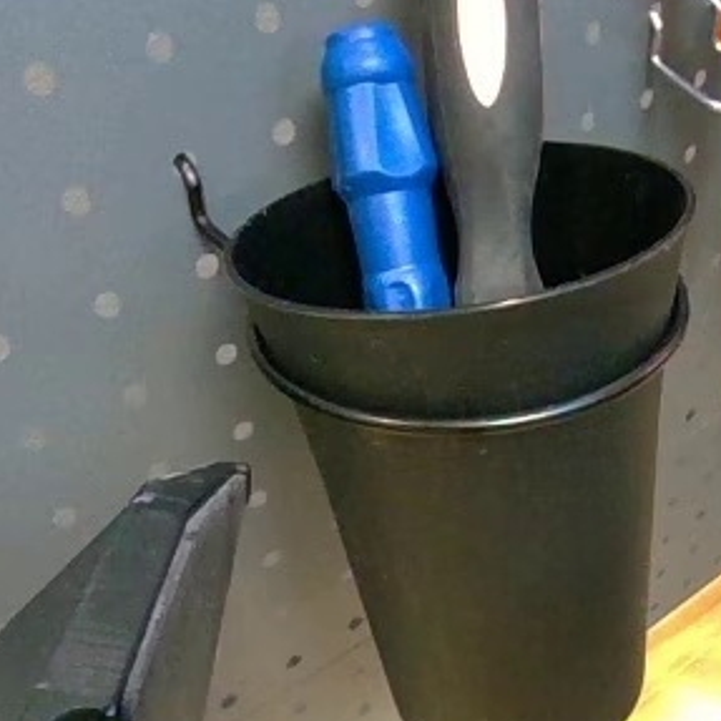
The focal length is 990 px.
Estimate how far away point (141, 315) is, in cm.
22.1
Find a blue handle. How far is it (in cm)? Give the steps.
Pixel: (388, 154)
Endpoints: (330, 173), (435, 161)
Span in the image = √((435 - 330)² + (173 - 161)²) = 106 px
Actual span ≈ 2.1 cm
Depth = focal length · actual span / span in the image = 990 · 2.1 / 106 = 19.6 cm
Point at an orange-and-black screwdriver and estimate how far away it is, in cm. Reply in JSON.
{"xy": [483, 86], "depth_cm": 19.1}
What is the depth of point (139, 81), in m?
0.197
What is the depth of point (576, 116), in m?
0.280
